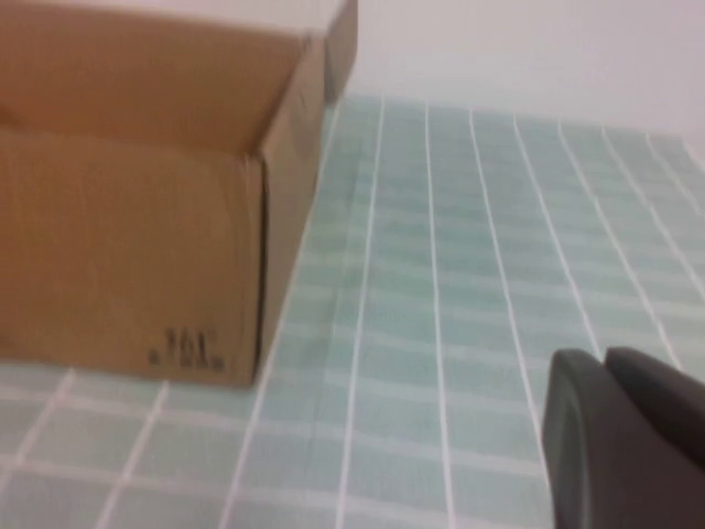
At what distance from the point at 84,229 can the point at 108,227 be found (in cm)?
1.2

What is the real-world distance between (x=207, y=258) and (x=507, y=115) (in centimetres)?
50.9

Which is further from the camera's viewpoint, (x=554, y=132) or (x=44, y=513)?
(x=554, y=132)

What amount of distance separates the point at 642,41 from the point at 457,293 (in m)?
0.403

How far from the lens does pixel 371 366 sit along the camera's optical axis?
0.377 metres

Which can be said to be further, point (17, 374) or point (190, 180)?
point (17, 374)

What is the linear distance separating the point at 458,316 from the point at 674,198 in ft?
0.969

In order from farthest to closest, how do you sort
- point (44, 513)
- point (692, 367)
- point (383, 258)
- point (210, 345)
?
point (383, 258) → point (692, 367) → point (210, 345) → point (44, 513)

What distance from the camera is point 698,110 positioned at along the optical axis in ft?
2.310

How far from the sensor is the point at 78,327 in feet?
1.133

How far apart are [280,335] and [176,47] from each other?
0.754 feet

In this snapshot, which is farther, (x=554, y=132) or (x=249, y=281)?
(x=554, y=132)

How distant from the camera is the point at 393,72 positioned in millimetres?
725

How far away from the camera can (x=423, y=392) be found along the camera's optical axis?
36.4 cm

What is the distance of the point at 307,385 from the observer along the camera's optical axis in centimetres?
36.0

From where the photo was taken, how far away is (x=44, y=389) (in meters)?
0.342

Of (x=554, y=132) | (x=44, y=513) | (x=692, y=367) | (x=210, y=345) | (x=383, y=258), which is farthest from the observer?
(x=554, y=132)

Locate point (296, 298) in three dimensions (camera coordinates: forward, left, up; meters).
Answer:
(0.423, 0.034, -0.012)

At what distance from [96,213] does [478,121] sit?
1.624 ft

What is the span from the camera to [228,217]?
30.7 centimetres

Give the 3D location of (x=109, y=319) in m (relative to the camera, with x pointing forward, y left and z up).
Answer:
(0.341, 0.122, -0.020)

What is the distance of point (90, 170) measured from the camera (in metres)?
0.294

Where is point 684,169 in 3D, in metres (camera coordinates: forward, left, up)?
(0.653, -0.324, 0.106)
